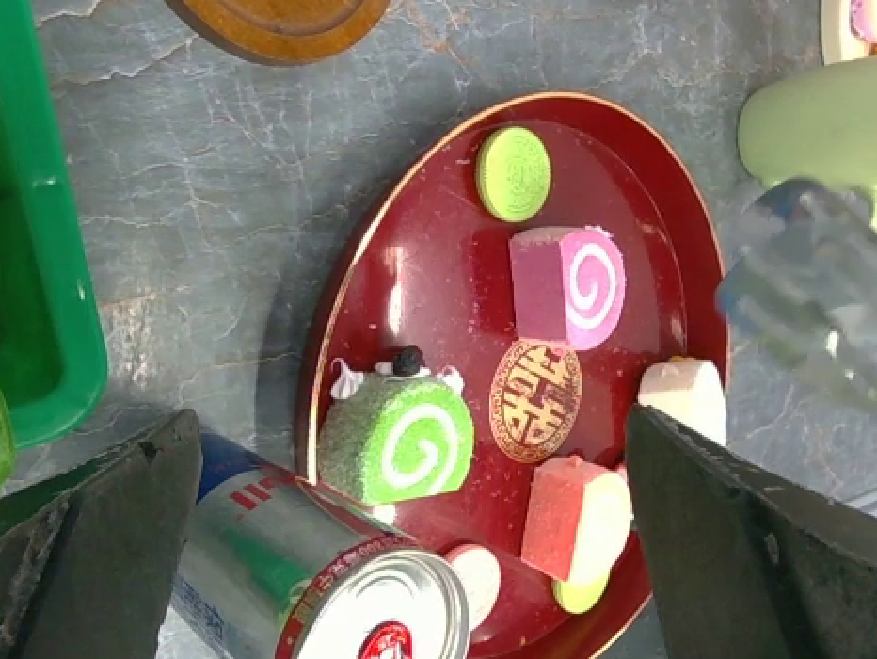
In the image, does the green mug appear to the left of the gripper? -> no
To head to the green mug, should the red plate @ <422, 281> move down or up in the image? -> up
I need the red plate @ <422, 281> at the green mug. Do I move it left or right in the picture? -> right
